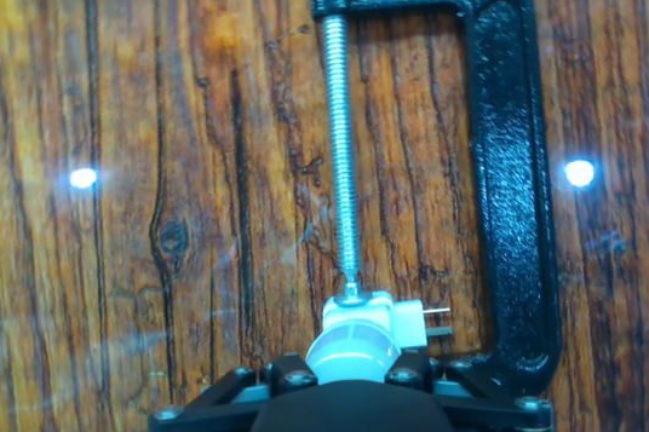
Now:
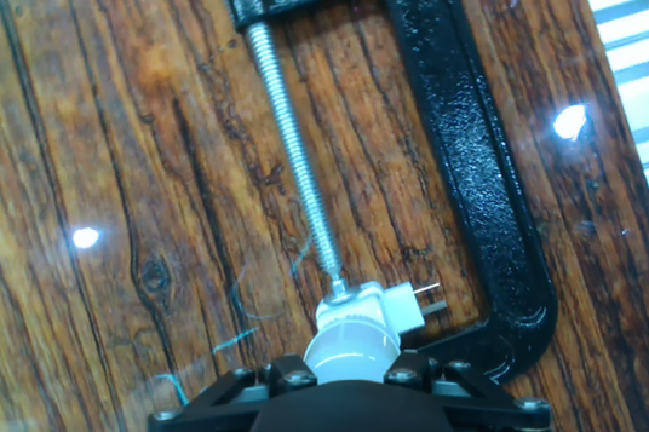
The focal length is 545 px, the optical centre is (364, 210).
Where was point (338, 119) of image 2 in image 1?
[388, 126]
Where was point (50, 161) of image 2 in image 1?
[96, 100]
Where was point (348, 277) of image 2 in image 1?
[361, 282]
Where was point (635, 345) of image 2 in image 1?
[624, 410]
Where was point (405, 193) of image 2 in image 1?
[436, 212]
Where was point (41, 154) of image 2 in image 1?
[90, 91]
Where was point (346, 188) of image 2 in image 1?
[380, 195]
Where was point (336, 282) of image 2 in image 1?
[349, 284]
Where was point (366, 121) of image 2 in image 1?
[415, 135]
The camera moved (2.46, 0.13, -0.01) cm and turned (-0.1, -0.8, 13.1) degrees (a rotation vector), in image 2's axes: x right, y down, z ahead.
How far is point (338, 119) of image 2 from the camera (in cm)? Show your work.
In image 1: (388, 126)
Lens distortion: small
Without the rotation = (388, 126) rotated by (0.1, 0.8, -13.1) degrees = (376, 121)
Shift in x = 376 − 338 = 38 px
Pixels from centre = 376 − 364 = 12 px
Depth = (focal length × move right − pixels from centre × move ahead) / shift = (545 × 2.46 − 12 × (-0.01)) / 38 = (1340.7 − (-0.12)) / 38 = 1340.82 / 38 = 35.3 cm
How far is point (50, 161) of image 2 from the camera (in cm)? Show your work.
In image 1: (96, 100)
Lens distortion: small
Without the rotation = (96, 100) rotated by (0.1, 0.8, -13.1) degrees = (87, 162)
Shift in x = 87 − 50 = 37 px
Pixels from centre = 87 − 364 = -277 px
Depth = (focal length × move right − pixels from centre × move ahead) / shift = (545 × 2.46 − (-277) × (-0.01)) / 37 = (1340.7 − 2.77) / 37 = 1337.93 / 37 = 36.2 cm
